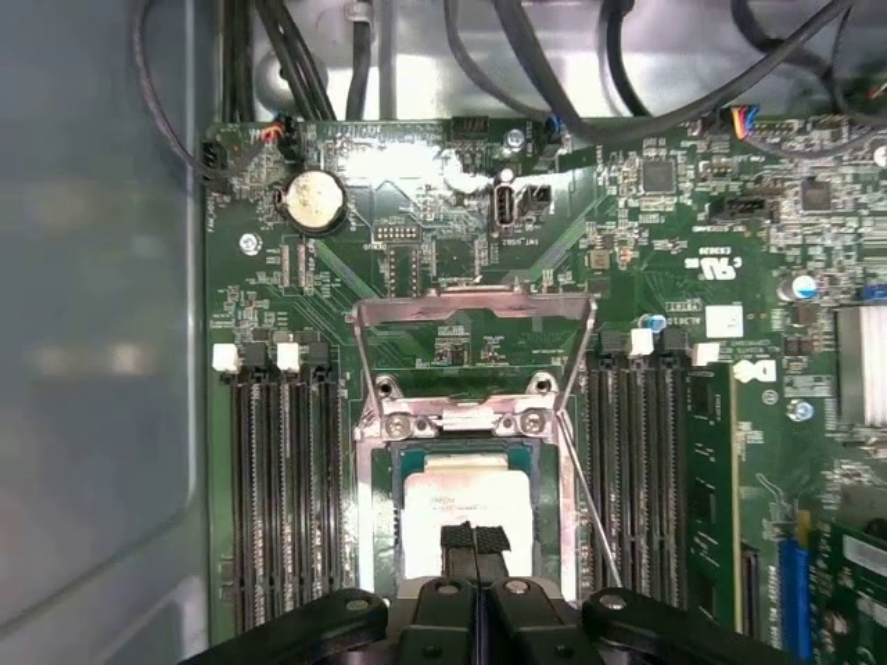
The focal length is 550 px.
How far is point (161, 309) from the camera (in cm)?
16.9
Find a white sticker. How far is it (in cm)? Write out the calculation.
Pixel: (725, 324)
Edges: (706, 322), (743, 322)
Size in the image = 743 − 706 = 37 px
Physical size ≈ 1.4 cm
Distance = focal length × physical size ÷ size in the image = 550 × 1.4 ÷ 37 = 20.8 cm
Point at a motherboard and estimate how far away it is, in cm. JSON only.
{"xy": [458, 304], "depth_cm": 19.3}
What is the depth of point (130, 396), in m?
0.151
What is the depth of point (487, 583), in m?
0.119
